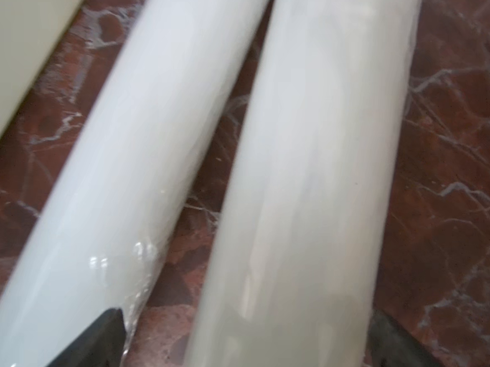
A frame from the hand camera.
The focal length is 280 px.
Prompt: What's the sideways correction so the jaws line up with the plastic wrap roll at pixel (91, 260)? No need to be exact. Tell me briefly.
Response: Approximately 6 cm left.

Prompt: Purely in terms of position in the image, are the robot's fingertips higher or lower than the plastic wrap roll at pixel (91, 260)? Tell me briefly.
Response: The robot's fingertips are lower in the image.

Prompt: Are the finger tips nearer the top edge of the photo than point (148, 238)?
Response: No.

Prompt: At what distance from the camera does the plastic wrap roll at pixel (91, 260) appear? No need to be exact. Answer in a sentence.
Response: The plastic wrap roll at pixel (91, 260) sits about 11 cm away.

